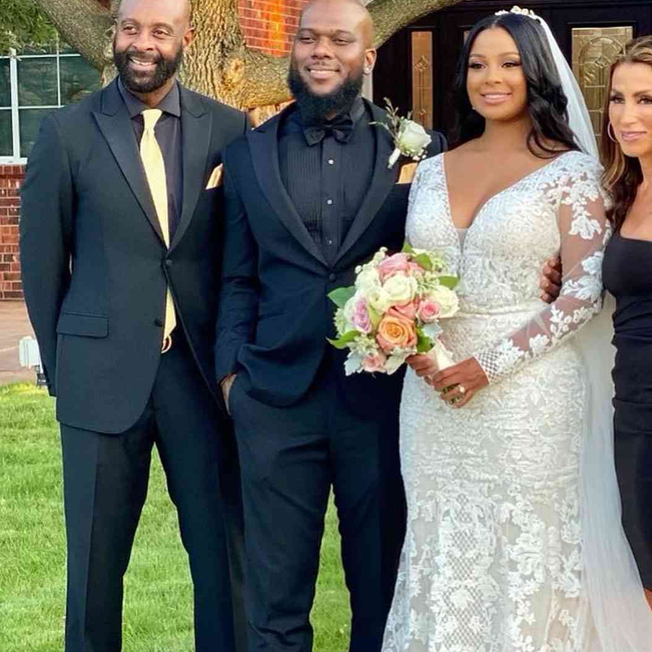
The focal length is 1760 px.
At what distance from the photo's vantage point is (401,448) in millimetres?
4453

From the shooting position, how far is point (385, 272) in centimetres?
406

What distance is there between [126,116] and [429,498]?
1.30 meters

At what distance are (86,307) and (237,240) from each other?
439 millimetres

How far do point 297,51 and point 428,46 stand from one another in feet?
51.7

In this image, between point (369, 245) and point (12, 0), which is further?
point (12, 0)

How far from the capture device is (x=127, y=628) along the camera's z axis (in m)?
6.38

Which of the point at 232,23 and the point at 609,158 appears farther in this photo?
the point at 232,23

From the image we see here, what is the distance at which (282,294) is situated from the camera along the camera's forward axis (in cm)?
448

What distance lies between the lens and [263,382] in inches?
175

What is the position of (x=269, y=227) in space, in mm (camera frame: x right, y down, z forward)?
(-142, -250, 4468)

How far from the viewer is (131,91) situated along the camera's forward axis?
4699 mm

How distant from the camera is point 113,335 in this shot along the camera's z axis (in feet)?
15.2

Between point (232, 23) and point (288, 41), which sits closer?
point (232, 23)

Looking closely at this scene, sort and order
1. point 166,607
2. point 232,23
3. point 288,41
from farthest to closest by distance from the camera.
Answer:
1. point 288,41
2. point 232,23
3. point 166,607

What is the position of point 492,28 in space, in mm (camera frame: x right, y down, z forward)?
(403, -722, 4252)

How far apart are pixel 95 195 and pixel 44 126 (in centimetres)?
22

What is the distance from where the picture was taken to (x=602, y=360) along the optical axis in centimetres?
435

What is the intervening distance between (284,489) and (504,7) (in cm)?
1550

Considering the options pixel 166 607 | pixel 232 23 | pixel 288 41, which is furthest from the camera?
pixel 288 41

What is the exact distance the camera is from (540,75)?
423 centimetres

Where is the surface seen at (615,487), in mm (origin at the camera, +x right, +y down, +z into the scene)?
(707, 394, 4280)

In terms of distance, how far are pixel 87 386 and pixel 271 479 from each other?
56 centimetres
